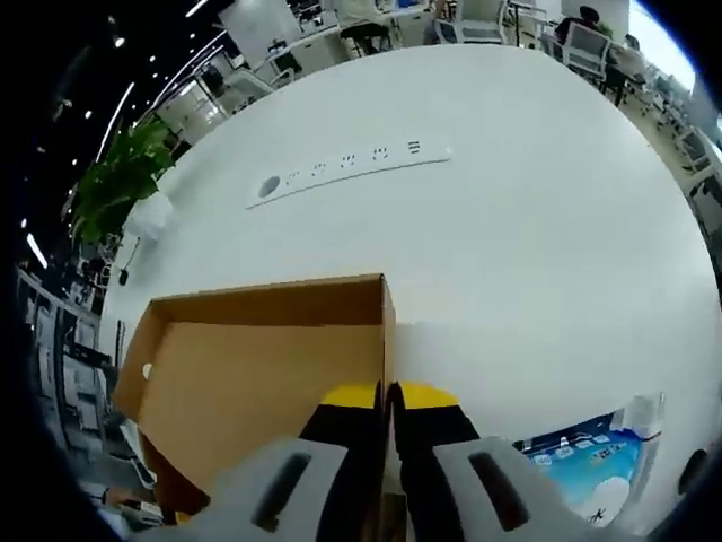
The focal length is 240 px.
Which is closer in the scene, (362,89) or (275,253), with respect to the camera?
(275,253)

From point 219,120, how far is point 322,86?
4.39 metres

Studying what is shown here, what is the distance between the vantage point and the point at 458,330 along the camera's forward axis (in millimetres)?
169

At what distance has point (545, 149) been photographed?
20.7cm

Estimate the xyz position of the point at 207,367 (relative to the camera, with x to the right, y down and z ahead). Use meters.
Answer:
(-0.159, 0.085, 0.165)

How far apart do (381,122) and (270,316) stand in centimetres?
30.2

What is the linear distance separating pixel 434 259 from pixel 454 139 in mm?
166

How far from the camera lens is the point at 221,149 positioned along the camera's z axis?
1.599ft

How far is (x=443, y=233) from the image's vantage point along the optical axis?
0.667ft

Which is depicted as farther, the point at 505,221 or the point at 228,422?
the point at 505,221

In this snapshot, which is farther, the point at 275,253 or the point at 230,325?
the point at 275,253

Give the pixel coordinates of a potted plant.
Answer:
[119,181]

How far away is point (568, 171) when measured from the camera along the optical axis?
188mm

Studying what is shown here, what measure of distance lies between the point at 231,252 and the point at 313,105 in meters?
0.36

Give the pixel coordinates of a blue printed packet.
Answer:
(581, 452)

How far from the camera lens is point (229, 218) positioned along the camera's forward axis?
316 mm

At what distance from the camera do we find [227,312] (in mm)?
165

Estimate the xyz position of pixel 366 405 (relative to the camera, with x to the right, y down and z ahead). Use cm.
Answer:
(-0.5, 5.0, 8.1)

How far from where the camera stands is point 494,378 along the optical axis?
0.483 ft
